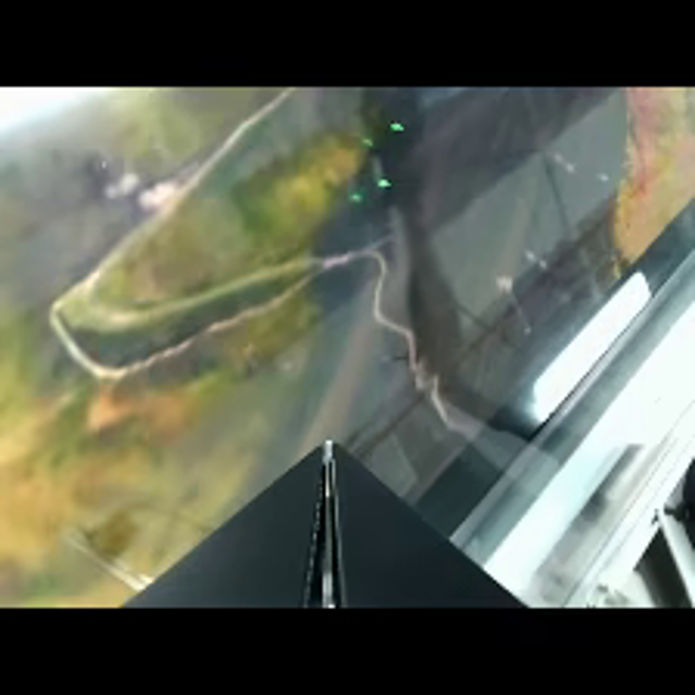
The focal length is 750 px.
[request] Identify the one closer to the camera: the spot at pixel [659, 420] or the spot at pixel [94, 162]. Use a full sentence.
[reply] Depth-wise, of the spot at pixel [659, 420] and the spot at pixel [94, 162], the nearer is the spot at pixel [94, 162].
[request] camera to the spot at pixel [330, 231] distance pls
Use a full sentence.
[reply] The spot at pixel [330, 231] appears at a camera distance of 44.8 centimeters.
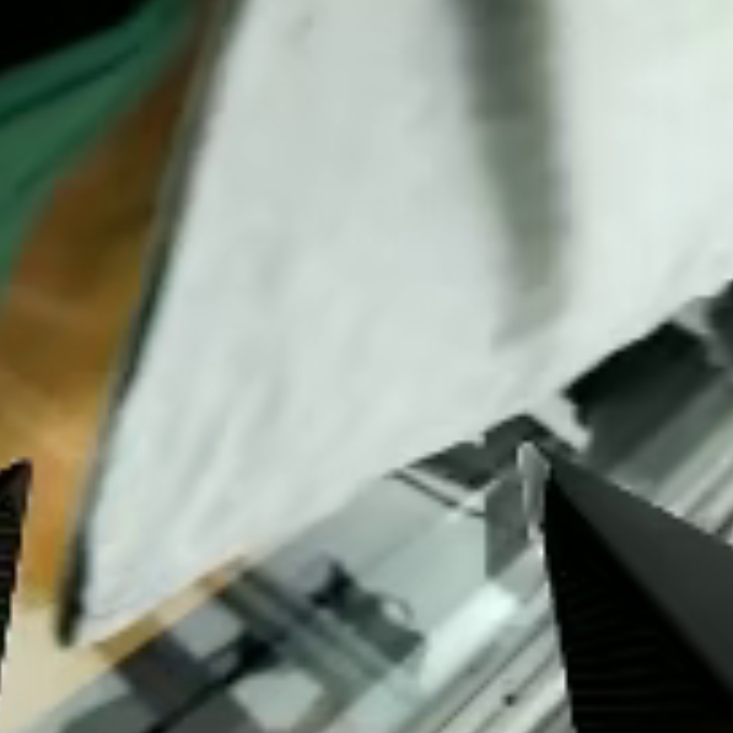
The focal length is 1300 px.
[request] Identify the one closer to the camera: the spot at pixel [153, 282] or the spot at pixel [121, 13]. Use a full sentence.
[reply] Depth-wise, of the spot at pixel [153, 282] and the spot at pixel [121, 13], the nearer is the spot at pixel [121, 13].
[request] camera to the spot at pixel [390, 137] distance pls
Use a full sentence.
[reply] The spot at pixel [390, 137] appears at a camera distance of 26.3 centimeters.
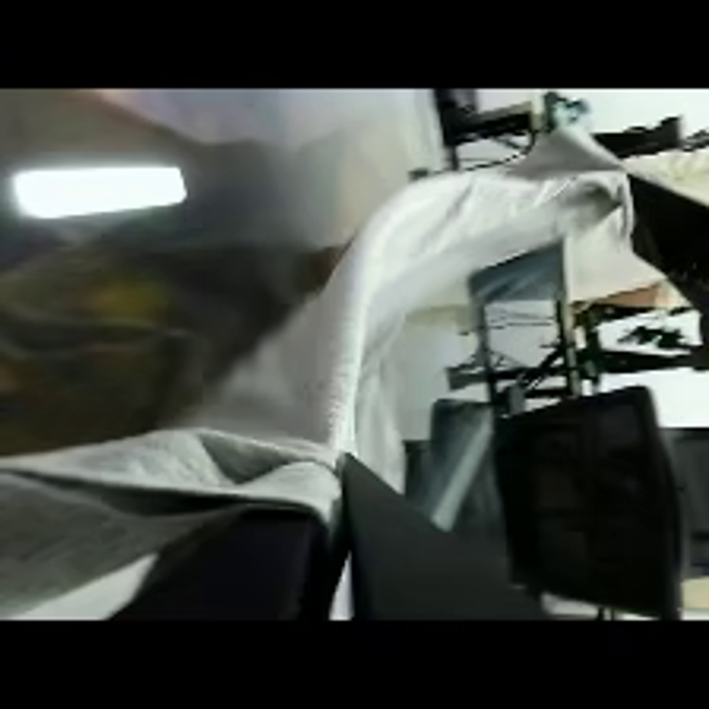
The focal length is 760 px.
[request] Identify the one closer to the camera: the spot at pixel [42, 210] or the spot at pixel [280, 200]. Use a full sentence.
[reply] Depth-wise, of the spot at pixel [42, 210] and the spot at pixel [280, 200], the nearer is the spot at pixel [42, 210].
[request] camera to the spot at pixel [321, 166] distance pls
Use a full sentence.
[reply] The spot at pixel [321, 166] appears at a camera distance of 65.2 centimeters.
